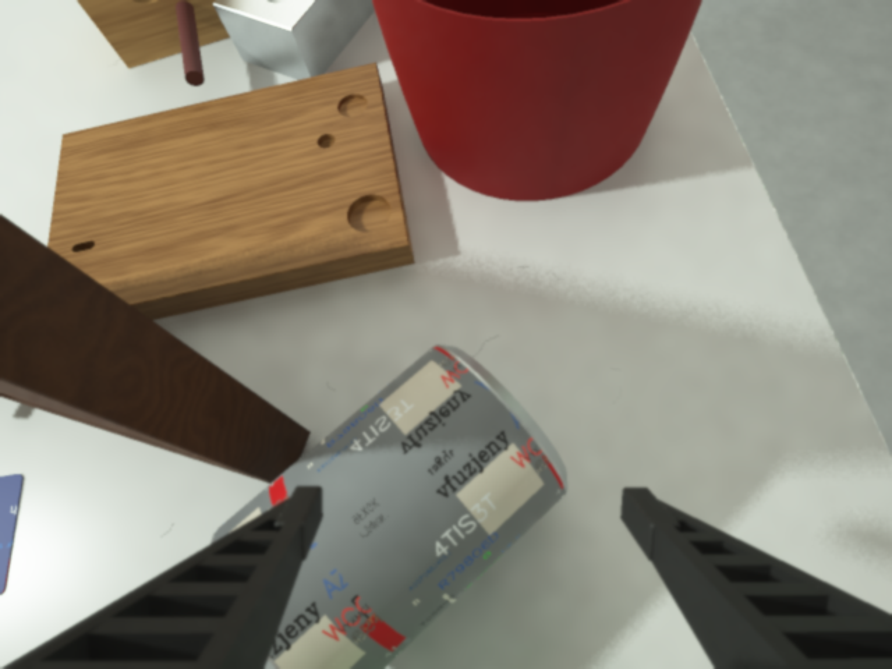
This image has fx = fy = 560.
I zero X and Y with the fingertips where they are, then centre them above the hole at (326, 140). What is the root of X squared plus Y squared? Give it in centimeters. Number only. 21.8
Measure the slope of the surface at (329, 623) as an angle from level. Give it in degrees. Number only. 30
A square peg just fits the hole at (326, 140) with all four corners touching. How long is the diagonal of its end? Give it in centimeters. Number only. 1.0
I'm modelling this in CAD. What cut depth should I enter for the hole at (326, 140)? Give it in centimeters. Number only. 0.4
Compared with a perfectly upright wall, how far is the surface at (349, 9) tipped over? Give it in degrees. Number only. 0
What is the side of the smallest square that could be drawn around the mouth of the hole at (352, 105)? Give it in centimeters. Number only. 1.7
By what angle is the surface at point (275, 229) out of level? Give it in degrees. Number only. 0
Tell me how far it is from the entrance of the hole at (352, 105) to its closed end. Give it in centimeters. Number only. 0.3
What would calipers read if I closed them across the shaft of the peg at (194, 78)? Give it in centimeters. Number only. 1.1
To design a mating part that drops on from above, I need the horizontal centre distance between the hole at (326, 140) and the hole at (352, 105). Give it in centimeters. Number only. 2.7
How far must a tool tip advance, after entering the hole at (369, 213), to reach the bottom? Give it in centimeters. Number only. 0.5
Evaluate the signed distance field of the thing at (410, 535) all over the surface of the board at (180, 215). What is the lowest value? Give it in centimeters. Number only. 6.9
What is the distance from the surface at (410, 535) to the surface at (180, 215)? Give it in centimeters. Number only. 22.0
